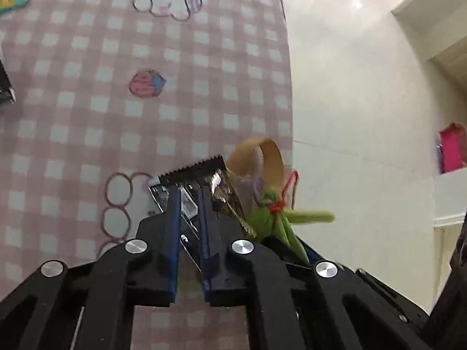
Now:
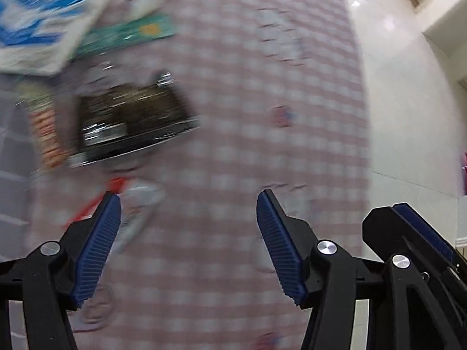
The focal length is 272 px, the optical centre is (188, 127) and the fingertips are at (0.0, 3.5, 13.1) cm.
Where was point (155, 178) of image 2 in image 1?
out of view
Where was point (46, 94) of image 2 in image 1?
out of view
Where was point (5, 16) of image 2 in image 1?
out of view
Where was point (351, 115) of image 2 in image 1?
[262, 80]
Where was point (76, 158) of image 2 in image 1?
out of view
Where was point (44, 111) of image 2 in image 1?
out of view
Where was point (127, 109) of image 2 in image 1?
out of view
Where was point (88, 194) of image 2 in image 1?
out of view
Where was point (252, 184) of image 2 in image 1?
[94, 171]
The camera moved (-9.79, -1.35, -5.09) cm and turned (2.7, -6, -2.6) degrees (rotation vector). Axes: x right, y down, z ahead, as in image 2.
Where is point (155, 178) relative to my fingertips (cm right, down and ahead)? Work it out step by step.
Same point in image 1: out of view, so can't triangulate
Depth by eye: about 20.5 cm
Right of the camera = (x - centre x) * depth / focal length = (155 - 188) * 20.5 / 272 = -2.5 cm
Down from the camera = (y - centre y) * depth / focal length = (178 - 127) * 20.5 / 272 = 3.8 cm
From the fingertips = (right, down, depth) - fingertips = (-2.5, 3.8, 20.5) - (0.0, 3.5, 13.1) = (-2.5, 0.3, 7.4) cm
Is that point where the fingertips would close? no
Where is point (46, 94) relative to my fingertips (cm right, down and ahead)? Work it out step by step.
Same point in image 1: out of view, so can't triangulate
Depth by eye: about 19.0 cm
Right of the camera: about -11.0 cm
Down from the camera: about -2.5 cm
From the fingertips = (right, down, depth) - fingertips = (-11.0, -2.5, 19.0) - (0.0, 3.5, 13.1) = (-11.0, -6.0, 5.9) cm
Is that point where the fingertips would close? no
